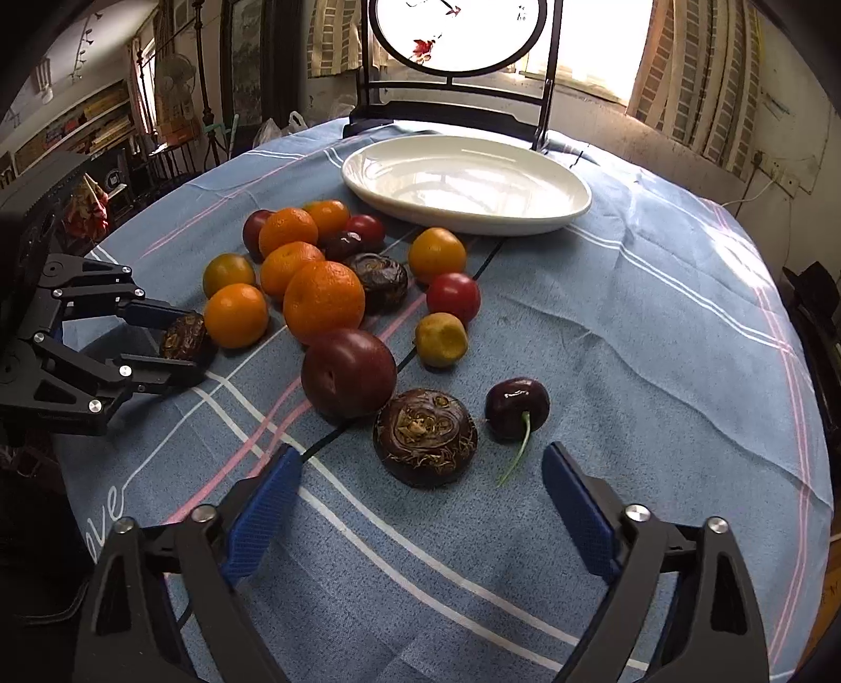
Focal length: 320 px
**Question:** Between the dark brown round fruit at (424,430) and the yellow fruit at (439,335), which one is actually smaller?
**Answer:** The yellow fruit.

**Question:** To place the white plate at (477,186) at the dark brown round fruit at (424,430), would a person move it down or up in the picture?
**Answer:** Down.

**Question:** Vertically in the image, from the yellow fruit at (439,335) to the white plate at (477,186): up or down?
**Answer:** Up.

